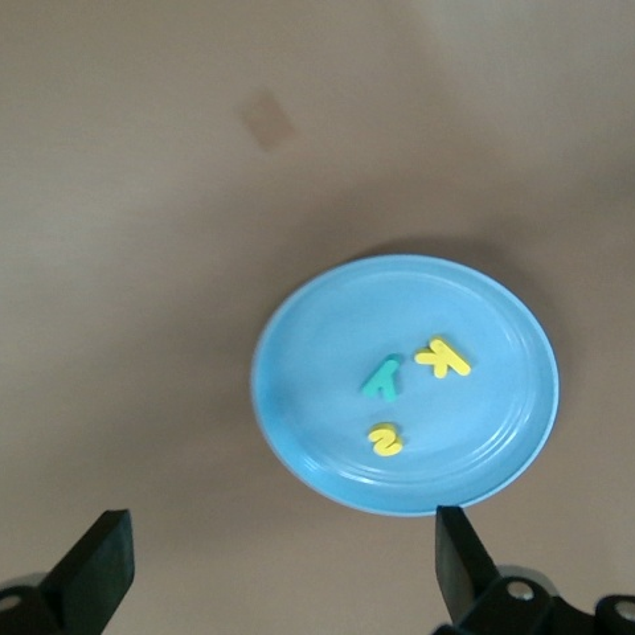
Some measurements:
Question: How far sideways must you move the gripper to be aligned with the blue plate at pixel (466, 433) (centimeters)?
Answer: right 11.4 cm

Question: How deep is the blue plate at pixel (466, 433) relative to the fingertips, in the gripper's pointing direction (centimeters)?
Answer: 19.5 cm

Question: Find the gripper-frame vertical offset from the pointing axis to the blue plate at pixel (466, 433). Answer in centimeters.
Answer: down 3.2 cm

